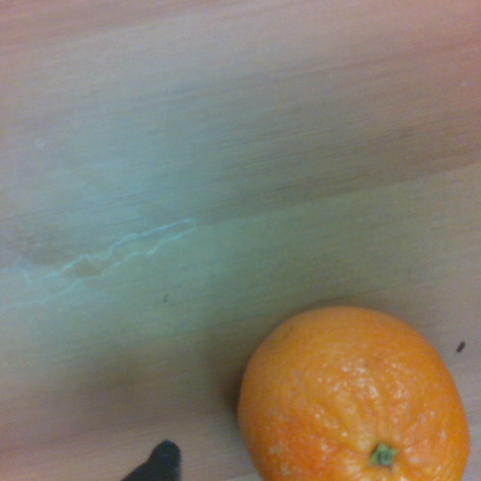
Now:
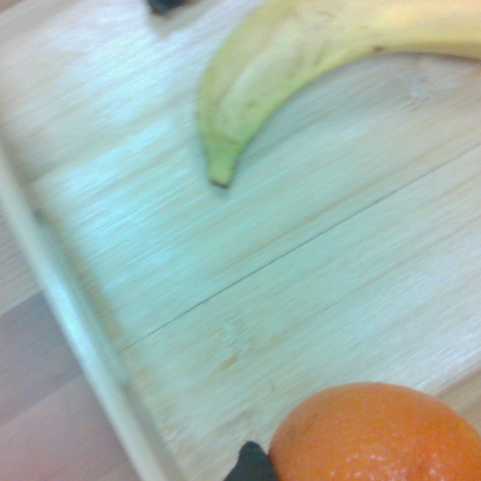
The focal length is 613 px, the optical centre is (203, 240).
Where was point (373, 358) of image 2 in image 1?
out of view
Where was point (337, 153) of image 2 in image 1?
out of view
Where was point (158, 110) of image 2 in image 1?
out of view
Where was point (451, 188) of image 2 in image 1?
out of view
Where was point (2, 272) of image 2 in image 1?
out of view
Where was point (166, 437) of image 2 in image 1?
out of view
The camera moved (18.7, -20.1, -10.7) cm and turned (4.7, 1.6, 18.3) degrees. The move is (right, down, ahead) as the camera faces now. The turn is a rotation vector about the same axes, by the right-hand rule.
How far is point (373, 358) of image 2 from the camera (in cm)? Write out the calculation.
In image 1: out of view, so can't triangulate
Estimated depth ≈ 26.1 cm
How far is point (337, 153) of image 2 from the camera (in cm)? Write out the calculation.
In image 1: out of view, so can't triangulate
Estimated depth ≈ 26.8 cm
